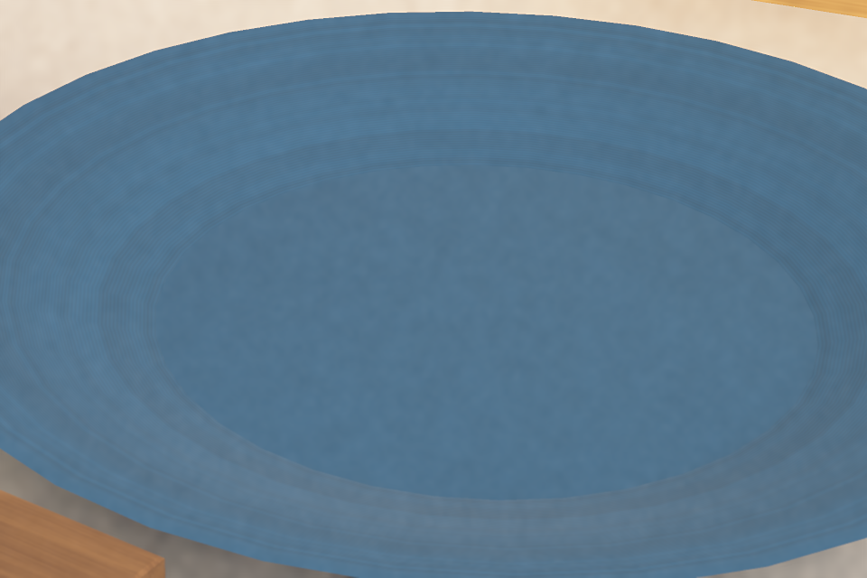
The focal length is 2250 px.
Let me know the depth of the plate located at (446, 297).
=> About 478 mm.
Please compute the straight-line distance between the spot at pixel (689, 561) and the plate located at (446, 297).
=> About 123 mm.
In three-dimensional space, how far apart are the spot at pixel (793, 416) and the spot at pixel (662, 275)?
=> About 61 mm.
